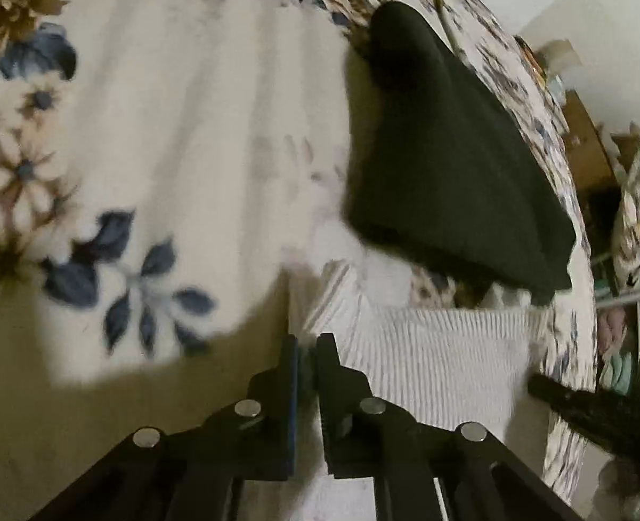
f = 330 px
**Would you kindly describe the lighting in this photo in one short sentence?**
The lighting is dim and uneven, with a shadow falling across the lower part of the scene.

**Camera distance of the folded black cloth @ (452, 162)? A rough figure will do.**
~20 centimetres

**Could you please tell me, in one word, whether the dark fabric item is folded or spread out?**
Folded

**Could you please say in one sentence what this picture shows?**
A black gripper reaches toward a ribbed white cloth on a cream floral-patterned cover, with a folded dark cloth lying nearby.

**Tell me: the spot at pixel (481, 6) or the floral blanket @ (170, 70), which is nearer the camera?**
the floral blanket @ (170, 70)

